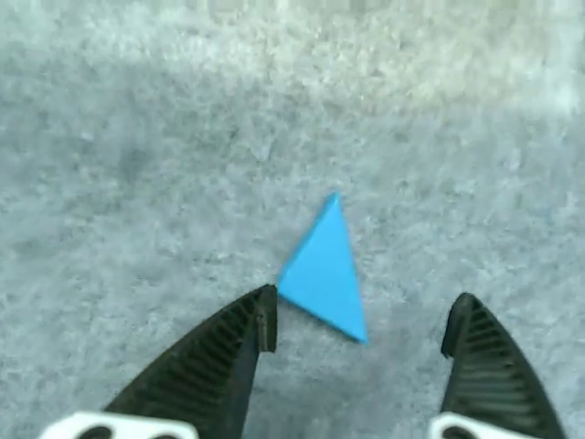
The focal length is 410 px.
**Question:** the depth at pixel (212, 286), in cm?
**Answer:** 13.2 cm

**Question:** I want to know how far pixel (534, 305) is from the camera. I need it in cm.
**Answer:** 14.6 cm

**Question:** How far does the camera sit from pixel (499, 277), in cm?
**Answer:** 14.0 cm

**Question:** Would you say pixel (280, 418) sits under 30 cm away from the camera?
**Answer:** Yep

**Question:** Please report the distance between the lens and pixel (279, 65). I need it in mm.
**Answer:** 126 mm

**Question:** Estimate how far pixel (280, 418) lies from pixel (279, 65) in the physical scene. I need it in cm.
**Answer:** 11.5 cm

